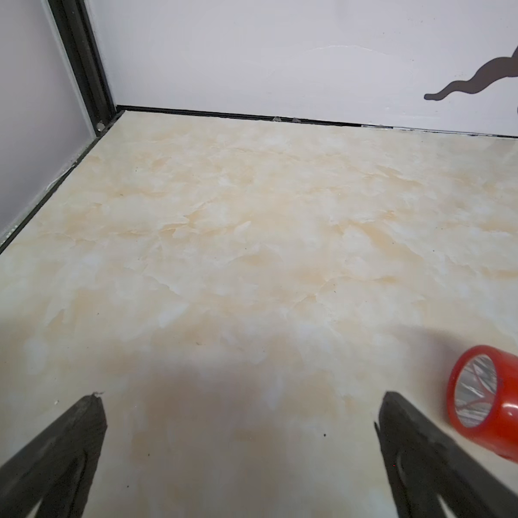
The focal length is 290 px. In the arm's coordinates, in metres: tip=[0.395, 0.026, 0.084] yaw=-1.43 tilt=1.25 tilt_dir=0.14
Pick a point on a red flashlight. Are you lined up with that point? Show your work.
Red flashlight: pixel (511, 407)
Going straight down, the gripper lands at: (235, 462)
Offset right in the image ≈ 0.124 m
Offset up in the image ≈ 0.013 m
Image right, in the arm's axes = (cos(yaw), sin(yaw)) = (cos(-1.43), sin(-1.43)) = (0.140, -0.990)
Image up, in the arm's axes = (-sin(yaw), cos(yaw)) = (0.990, 0.140)
Move = offset right × image right + offset up × image up = 0.124 × (0.140, -0.990) + 0.013 × (0.990, 0.140) = (0.030, -0.121) m
New position = tip + move = (0.395, 0.026) + (0.030, -0.121) = (0.425, -0.095) m
Length of the move = √(0.030² + (-0.121)²) = 0.125 m
Lined up (within 0.02 m)? 0.125 ≥ 0.02, so no
